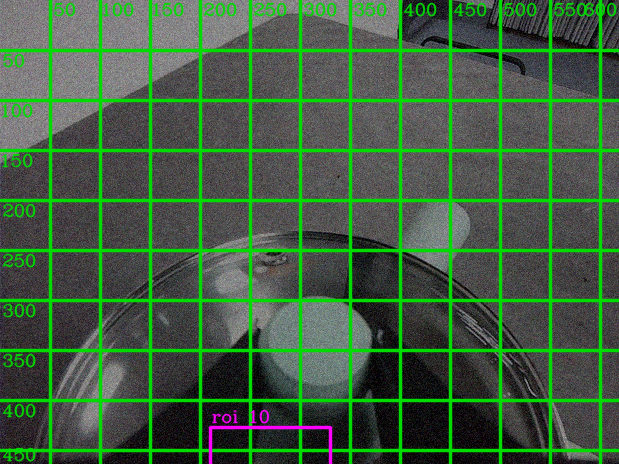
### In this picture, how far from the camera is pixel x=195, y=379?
16.5 cm

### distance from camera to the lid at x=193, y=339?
16.9 cm

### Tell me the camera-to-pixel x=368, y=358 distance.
10.8 cm

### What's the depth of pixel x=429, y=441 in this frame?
7.2 cm

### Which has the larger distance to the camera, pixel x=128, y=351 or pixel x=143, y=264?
pixel x=143, y=264

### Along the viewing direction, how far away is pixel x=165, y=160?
45.5 cm

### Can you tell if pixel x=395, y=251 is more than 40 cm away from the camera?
no

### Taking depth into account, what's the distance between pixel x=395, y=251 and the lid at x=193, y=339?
9.0 cm

